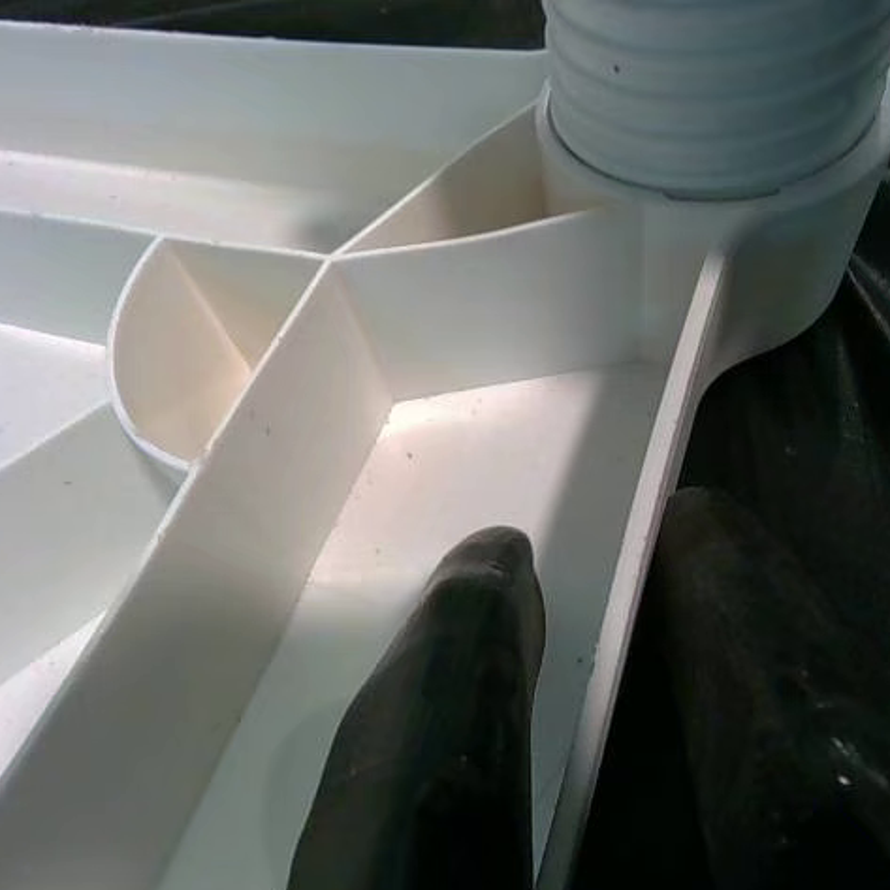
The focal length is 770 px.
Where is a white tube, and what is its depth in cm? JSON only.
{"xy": [685, 98], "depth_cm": 9.9}
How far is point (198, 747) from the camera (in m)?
0.108
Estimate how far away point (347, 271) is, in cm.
12.4
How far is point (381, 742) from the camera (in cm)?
6.2
